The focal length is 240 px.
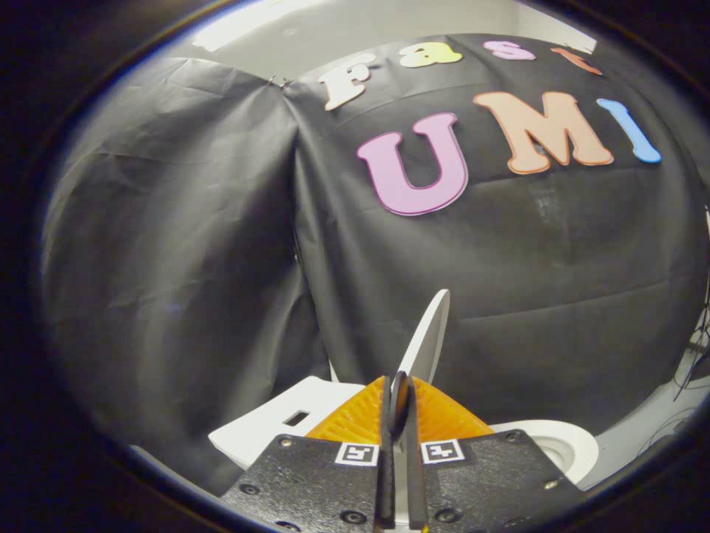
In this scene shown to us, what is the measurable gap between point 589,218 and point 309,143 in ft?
2.991

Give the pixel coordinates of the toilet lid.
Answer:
(427, 337)

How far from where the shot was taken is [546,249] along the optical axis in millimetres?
389

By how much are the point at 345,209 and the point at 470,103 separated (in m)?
0.513

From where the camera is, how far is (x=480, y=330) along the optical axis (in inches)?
18.36

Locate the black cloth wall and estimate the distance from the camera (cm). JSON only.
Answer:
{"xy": [551, 296], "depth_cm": 38.2}

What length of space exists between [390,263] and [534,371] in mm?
484

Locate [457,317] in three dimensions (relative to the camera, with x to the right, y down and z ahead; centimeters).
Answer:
(23.0, 13.6, 49.6)

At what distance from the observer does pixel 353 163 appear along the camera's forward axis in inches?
26.09

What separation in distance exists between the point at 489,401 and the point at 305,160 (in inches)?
40.30

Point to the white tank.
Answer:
(277, 429)

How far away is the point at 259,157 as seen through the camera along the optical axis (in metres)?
0.664

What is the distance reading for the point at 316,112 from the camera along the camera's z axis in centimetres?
77.6

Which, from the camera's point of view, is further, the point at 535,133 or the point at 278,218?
the point at 278,218

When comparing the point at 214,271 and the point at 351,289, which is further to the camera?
the point at 351,289

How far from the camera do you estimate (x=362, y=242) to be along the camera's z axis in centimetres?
63.1

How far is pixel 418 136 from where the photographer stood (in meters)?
0.539

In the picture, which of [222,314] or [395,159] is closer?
[222,314]

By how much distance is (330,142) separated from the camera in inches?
28.60

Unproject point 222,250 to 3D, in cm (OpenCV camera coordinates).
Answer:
(-31.9, -4.4, 50.0)
